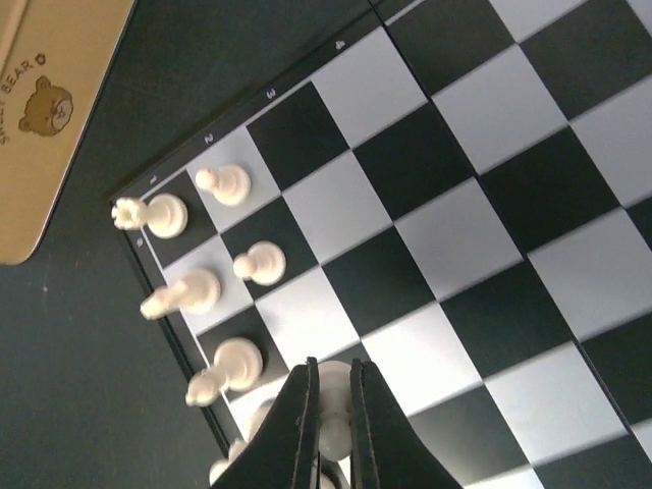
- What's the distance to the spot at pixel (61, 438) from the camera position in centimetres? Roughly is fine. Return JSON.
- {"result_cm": 21}
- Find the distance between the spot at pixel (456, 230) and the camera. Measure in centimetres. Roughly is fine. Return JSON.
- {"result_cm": 14}
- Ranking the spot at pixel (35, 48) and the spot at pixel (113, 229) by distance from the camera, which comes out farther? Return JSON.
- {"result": "spot at pixel (113, 229)"}
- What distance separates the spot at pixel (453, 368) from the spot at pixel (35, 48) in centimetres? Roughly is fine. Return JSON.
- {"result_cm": 21}
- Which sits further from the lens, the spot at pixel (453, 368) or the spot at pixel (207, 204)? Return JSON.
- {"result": "spot at pixel (207, 204)"}
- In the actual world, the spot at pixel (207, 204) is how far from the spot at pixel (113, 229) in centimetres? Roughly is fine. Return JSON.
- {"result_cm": 7}
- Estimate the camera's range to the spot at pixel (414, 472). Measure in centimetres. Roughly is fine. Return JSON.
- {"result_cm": 5}
